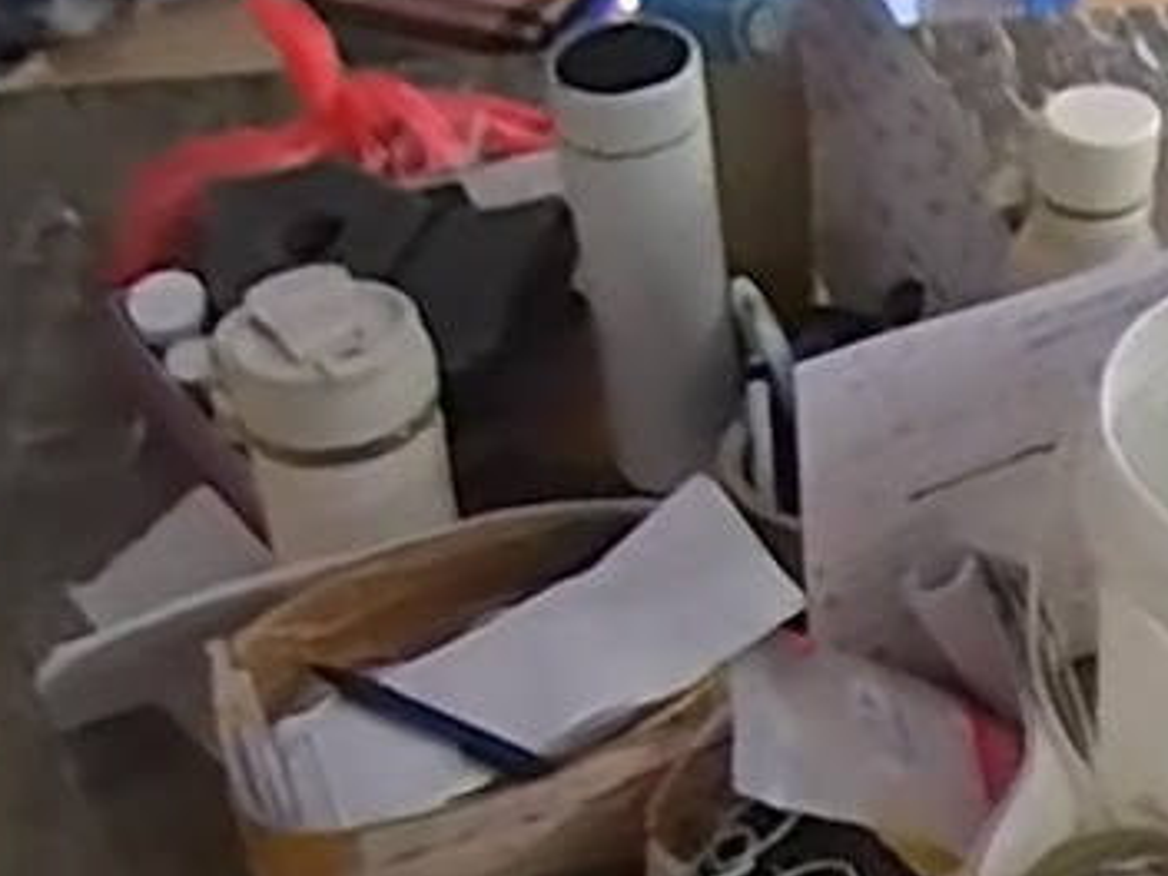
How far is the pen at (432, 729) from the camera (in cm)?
77.6
